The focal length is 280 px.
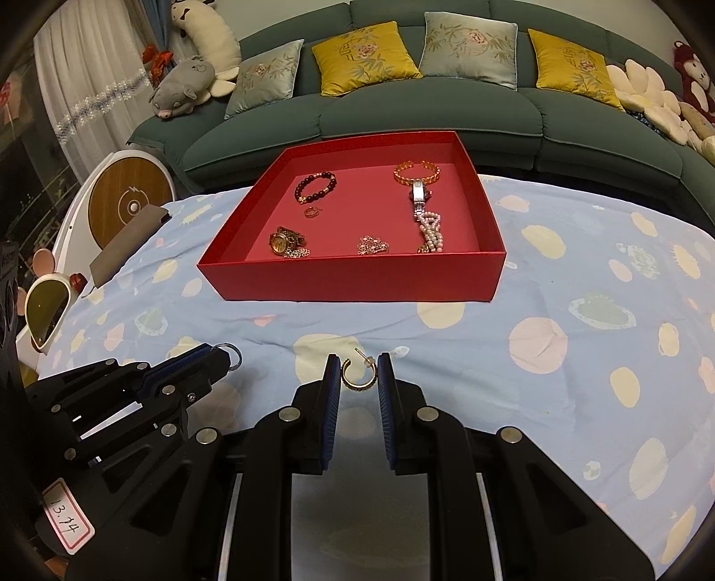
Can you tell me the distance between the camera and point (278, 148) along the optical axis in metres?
0.830

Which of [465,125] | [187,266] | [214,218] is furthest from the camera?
[465,125]

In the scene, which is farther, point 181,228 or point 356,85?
point 356,85

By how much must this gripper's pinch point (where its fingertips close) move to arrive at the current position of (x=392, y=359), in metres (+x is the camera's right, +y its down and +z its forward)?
(0.022, 0.009, 0.046)

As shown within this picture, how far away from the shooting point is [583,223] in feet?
0.718

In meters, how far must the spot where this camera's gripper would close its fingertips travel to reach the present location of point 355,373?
0.046

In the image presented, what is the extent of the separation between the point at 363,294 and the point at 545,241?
18.1 centimetres

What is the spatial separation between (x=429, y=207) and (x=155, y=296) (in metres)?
0.343

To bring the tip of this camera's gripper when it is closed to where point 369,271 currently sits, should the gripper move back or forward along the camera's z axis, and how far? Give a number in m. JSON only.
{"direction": "forward", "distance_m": 0.054}

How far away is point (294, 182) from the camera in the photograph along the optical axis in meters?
0.372

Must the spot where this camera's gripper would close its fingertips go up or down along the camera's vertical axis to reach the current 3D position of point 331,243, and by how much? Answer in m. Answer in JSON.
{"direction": "up", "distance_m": 0.082}

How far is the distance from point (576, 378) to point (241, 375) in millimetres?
241

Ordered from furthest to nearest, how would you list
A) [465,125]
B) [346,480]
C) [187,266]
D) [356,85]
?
1. [356,85]
2. [465,125]
3. [187,266]
4. [346,480]

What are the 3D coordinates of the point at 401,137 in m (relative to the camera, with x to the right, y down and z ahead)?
(0.056, -0.200, 0.318)

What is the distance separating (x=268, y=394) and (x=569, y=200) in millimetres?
371

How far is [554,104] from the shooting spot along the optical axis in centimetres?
56.1

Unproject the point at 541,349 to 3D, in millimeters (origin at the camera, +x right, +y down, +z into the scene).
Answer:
(126, 41, 155)

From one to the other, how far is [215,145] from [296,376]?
1.097m

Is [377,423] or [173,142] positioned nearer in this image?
[377,423]

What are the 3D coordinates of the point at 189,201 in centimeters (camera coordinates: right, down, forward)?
(-33.0, -17.3, 44.5)

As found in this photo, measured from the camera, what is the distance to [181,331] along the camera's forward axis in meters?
0.230

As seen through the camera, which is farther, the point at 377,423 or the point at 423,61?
the point at 423,61

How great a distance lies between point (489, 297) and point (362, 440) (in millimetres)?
132

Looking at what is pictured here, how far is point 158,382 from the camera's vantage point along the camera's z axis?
4.13 inches

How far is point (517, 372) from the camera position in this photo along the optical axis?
0.494ft

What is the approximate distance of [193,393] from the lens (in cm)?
11.2

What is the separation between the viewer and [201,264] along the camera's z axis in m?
0.206
